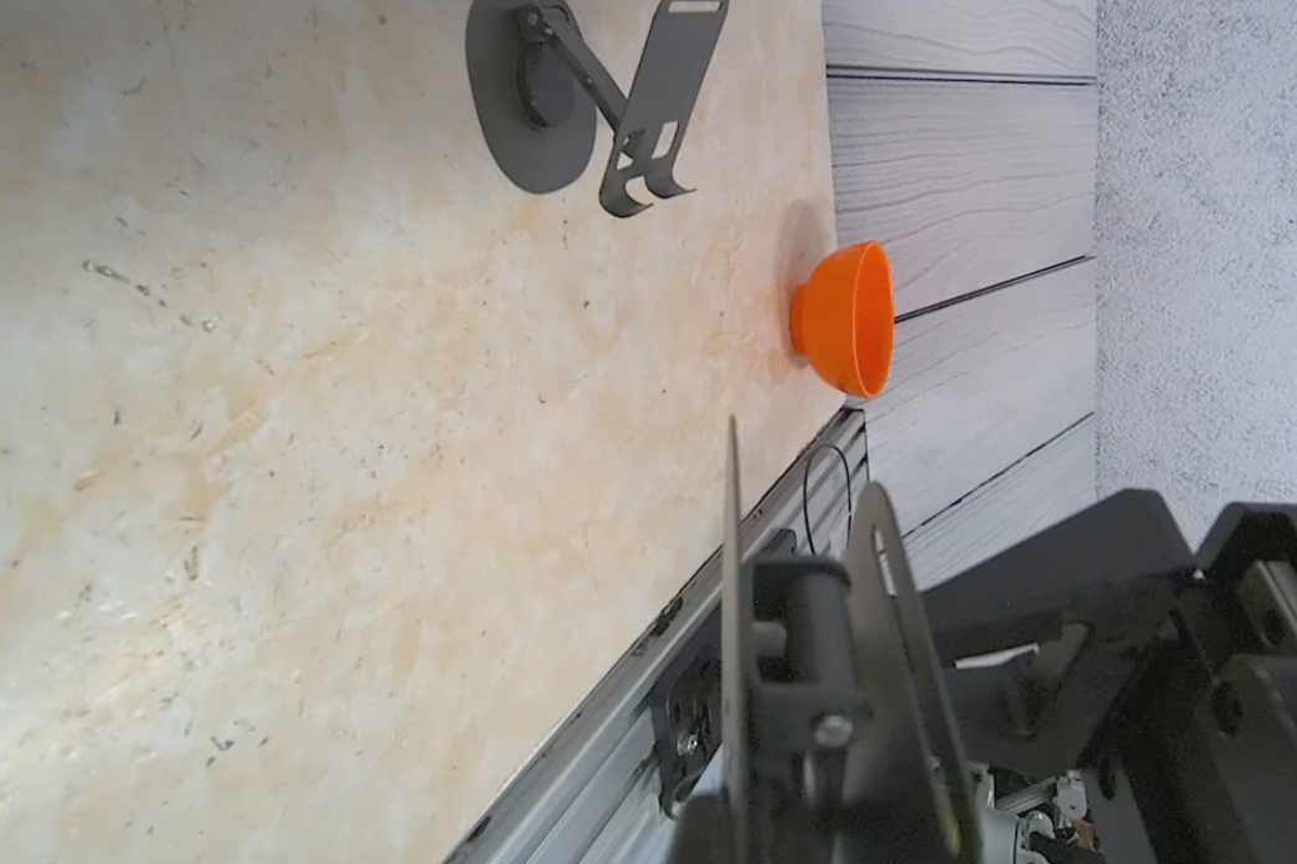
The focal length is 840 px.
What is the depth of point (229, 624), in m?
0.237
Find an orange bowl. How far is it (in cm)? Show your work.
Position in the image: (851, 317)
Edge pixels: (842, 249), (842, 393)
Size in pixels = 393 - 249 = 144 px
Real size ~ 10.0 cm
Distance = focal length * real size / size in pixels = 840 * 10.0 / 144 = 58.3 cm
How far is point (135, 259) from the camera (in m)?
0.211
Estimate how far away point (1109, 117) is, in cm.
66.1
